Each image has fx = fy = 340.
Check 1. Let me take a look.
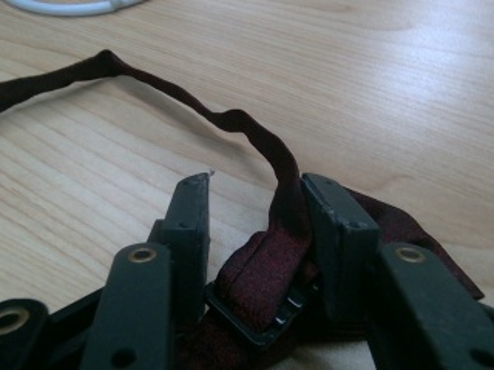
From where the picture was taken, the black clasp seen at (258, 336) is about 3.0 in away.
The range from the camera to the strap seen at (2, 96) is 5.7 in.
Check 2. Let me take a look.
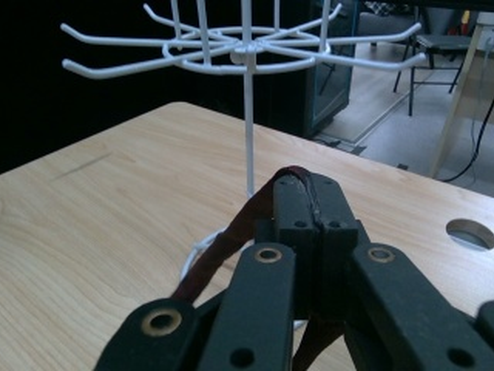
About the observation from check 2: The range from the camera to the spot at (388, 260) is 2.6 in.
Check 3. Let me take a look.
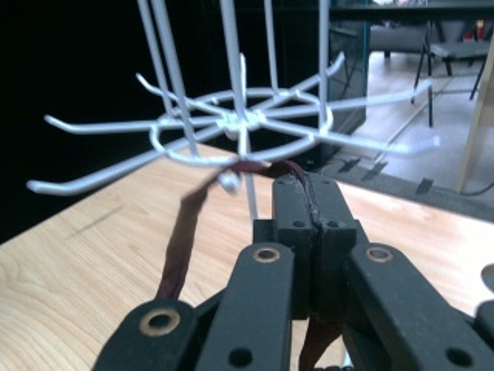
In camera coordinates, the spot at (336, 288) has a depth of 3.2 in.
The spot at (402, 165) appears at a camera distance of 67.9 in.
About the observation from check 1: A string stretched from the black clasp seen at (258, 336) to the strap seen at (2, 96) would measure 6.0 in.
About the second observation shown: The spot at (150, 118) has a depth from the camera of 24.1 in.
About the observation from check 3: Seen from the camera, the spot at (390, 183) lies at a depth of 63.2 in.
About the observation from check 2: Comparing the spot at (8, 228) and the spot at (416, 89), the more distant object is the spot at (416, 89).
